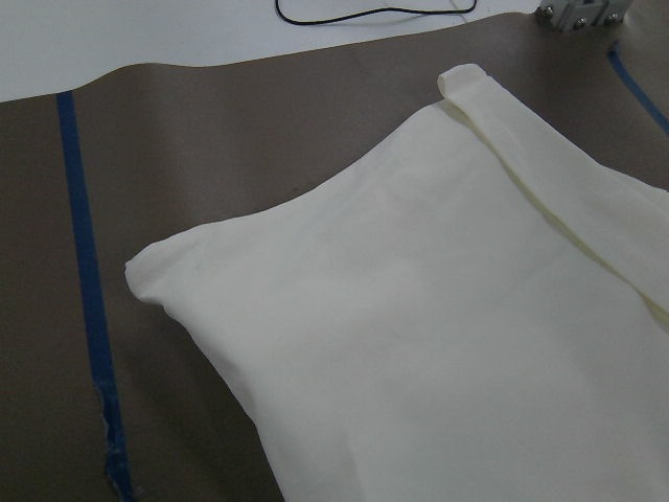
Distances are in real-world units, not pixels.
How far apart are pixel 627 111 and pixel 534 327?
0.204 meters

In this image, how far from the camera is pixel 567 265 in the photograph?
0.932 ft

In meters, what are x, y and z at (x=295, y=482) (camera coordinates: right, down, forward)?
(-0.018, 0.102, 0.216)

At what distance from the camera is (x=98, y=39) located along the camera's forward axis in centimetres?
49.4

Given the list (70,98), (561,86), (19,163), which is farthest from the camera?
(561,86)

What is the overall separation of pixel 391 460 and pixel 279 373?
2.60 inches

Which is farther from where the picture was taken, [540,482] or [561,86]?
[561,86]

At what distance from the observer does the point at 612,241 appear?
296 millimetres

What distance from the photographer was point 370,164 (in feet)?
1.012

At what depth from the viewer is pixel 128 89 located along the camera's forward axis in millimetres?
320

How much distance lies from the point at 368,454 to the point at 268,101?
22.8 centimetres

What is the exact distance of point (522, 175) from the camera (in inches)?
12.41

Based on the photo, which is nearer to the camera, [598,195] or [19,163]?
[19,163]

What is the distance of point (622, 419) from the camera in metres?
0.242

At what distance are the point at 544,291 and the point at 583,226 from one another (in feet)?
0.189

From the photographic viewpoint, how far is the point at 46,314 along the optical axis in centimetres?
24.3

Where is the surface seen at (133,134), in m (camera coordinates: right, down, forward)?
(-0.125, -0.074, 0.302)

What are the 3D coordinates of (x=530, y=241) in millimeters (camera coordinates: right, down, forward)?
(117, -8, 290)

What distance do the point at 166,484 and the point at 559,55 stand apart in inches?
15.53

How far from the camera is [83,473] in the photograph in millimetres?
210

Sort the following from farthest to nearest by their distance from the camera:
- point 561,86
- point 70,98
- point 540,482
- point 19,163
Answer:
point 561,86, point 70,98, point 19,163, point 540,482

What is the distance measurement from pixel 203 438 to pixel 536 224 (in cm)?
22.3
